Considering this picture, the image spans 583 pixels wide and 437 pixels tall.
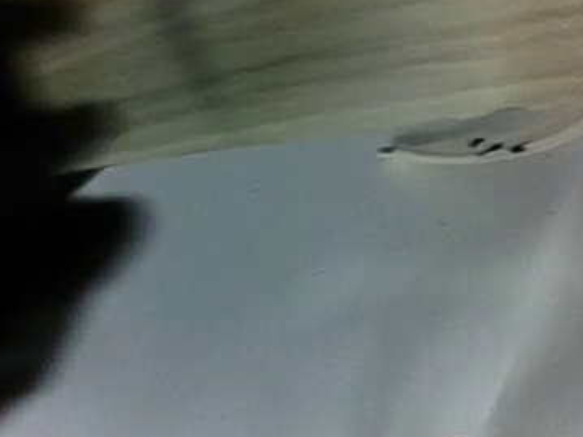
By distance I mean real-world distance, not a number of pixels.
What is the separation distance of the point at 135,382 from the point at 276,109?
0.170m

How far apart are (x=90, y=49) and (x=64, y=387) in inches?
7.53

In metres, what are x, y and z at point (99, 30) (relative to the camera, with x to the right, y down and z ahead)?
(-0.026, -0.025, 0.069)

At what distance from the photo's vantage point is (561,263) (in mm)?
169

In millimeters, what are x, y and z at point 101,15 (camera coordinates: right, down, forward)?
(-25, -27, 68)

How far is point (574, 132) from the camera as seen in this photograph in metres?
0.191

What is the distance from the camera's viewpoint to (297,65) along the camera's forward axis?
65 mm

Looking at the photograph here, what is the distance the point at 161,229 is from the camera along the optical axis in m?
0.247

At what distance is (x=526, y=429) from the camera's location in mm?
147

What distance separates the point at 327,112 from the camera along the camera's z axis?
0.226 feet

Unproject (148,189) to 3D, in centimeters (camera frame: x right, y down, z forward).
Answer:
(-7.0, -1.4, 26.6)

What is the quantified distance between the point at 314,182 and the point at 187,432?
0.110m

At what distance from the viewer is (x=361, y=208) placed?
212mm

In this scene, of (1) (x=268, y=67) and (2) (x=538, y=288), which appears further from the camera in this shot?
(2) (x=538, y=288)

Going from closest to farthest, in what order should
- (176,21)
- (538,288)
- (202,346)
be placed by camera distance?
(176,21)
(538,288)
(202,346)

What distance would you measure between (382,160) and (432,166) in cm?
2.1

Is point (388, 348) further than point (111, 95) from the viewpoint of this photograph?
Yes

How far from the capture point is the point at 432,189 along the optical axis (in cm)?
20.4

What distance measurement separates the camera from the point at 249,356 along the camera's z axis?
0.647ft

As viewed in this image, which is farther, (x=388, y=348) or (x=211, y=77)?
(x=388, y=348)

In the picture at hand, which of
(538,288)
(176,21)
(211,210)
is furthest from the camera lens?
(211,210)

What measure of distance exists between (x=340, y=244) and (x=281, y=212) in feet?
0.103
